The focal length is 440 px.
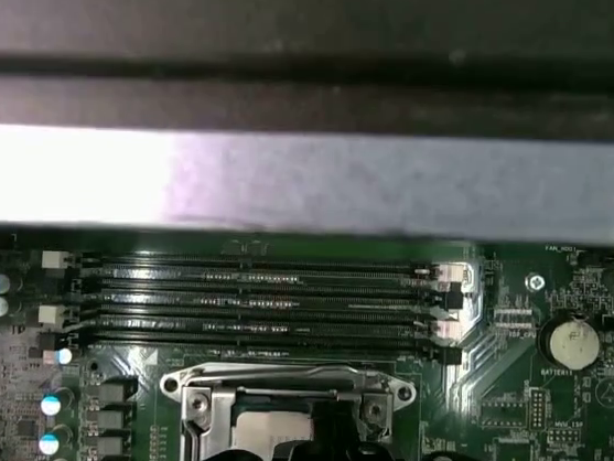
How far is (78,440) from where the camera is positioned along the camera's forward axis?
17.4 centimetres

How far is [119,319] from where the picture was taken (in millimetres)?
176

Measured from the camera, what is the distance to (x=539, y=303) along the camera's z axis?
0.588 ft

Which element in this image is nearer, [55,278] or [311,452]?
[311,452]

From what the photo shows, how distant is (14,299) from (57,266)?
0.032 metres

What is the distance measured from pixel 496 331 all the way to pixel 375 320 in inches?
2.01

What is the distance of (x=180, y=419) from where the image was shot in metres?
0.173

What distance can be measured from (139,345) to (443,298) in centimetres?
12.3

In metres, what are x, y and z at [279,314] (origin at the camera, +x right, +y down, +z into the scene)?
(-0.011, 0.034, 0.176)

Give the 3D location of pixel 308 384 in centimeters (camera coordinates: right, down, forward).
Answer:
(0.0, 6.2, 17.3)

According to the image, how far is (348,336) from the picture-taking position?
176 millimetres

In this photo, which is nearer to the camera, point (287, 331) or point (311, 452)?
point (311, 452)

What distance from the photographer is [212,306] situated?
0.177 meters

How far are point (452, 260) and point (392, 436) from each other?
7.6cm

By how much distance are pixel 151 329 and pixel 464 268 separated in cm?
12.7

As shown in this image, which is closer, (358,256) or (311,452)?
(311,452)

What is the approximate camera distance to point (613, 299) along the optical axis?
179 millimetres

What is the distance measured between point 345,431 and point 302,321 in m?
0.054

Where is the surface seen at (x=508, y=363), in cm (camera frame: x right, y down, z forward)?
(8.3, 5.5, 17.7)

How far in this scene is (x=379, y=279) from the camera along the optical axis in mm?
177

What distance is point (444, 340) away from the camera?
0.166 m
